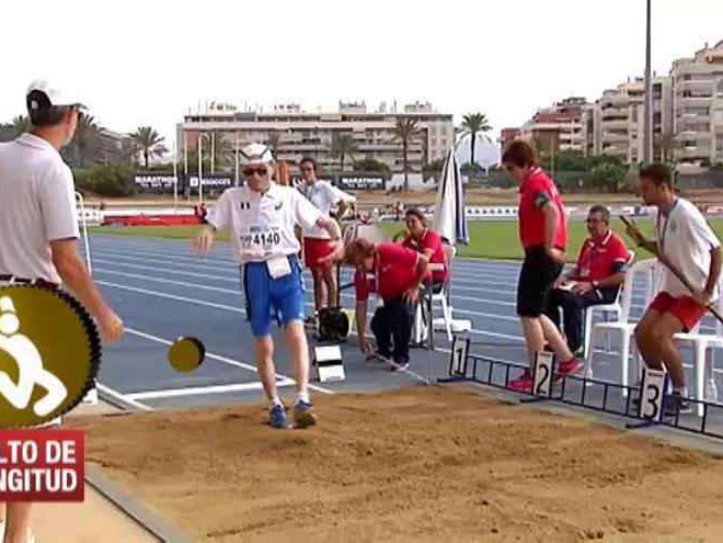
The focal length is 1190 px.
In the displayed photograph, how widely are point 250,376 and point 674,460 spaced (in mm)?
4116

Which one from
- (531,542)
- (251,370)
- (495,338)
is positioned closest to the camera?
(531,542)

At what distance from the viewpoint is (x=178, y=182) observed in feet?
235

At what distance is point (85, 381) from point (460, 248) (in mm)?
26709

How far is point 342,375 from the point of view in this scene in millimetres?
9319

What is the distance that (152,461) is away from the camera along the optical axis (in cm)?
645

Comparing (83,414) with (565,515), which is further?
(83,414)

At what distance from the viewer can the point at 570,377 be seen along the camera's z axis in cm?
864

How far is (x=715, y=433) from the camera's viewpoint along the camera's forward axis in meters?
7.08

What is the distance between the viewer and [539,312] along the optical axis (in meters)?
8.52

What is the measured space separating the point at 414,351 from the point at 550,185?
124 inches

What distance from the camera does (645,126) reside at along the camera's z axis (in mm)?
29461

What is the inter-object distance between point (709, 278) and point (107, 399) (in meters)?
4.22

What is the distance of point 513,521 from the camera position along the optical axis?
5.21m

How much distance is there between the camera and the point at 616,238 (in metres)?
11.0

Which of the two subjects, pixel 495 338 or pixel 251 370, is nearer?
pixel 251 370

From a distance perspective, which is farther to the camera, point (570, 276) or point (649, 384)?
point (570, 276)

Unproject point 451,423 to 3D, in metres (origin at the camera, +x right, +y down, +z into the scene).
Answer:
(0.56, 0.95, 7.41)

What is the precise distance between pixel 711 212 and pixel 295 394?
186 feet

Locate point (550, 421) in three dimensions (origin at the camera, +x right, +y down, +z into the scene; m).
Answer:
(1.18, 0.94, 7.48)

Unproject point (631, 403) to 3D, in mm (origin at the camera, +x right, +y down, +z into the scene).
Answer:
(1810, 881, 8007)

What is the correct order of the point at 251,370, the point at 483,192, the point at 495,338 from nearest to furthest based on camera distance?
the point at 251,370 → the point at 495,338 → the point at 483,192

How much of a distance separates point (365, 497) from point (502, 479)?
763 mm
